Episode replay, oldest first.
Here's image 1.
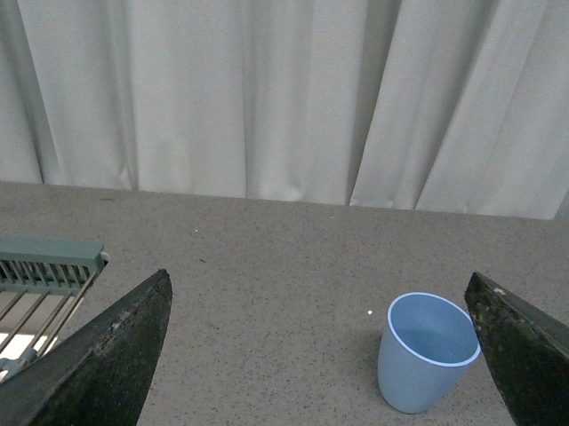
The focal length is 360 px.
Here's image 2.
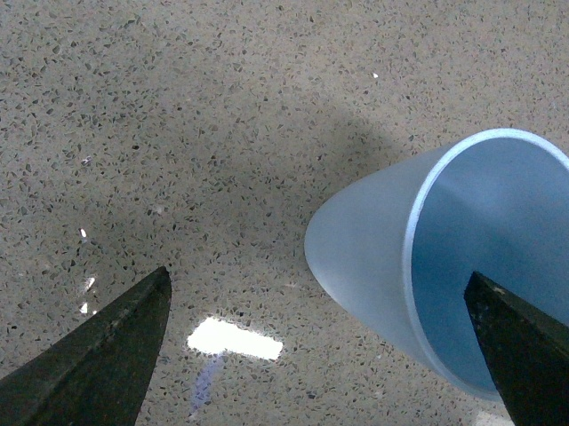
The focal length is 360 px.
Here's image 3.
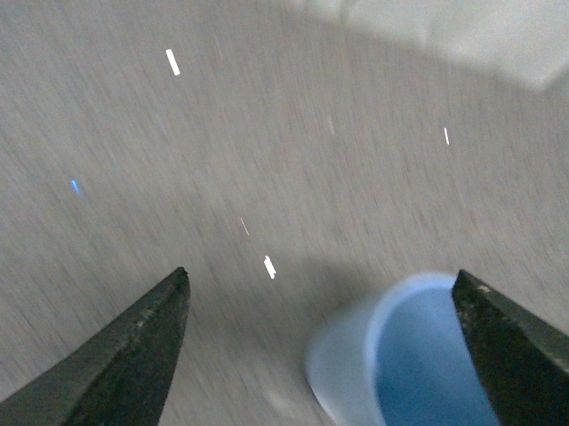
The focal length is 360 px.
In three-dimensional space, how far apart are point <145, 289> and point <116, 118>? 4.3 inches
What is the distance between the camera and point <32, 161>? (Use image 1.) 25.6 inches
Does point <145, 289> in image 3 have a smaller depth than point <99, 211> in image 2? no
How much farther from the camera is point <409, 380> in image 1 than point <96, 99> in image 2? 5.8 inches
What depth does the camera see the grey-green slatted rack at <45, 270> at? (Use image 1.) 19.2 inches
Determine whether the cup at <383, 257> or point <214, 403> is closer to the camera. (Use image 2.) the cup at <383, 257>
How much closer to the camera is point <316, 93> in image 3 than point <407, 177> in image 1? 14.4 inches
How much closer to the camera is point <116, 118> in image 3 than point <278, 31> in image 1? 11.6 inches
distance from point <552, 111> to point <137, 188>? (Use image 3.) 16.1 inches
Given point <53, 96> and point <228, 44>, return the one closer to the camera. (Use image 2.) point <53, 96>
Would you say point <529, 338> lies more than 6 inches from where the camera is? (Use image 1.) no
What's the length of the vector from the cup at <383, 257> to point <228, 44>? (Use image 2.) 5.5 inches
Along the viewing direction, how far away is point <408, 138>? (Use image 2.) 8.3 inches
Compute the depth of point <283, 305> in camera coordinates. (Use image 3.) 8.7 inches
